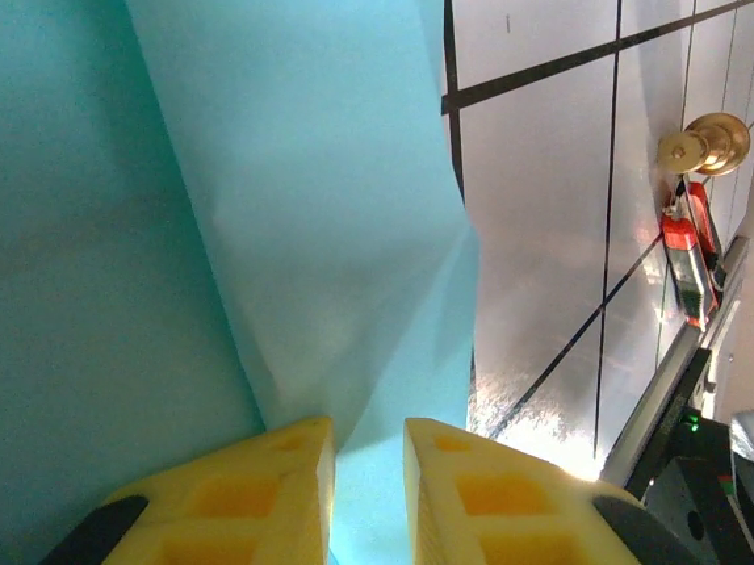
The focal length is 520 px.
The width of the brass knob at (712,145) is 1.1 in.
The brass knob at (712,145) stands 1.0 in high.
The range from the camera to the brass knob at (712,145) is 9.3 in.
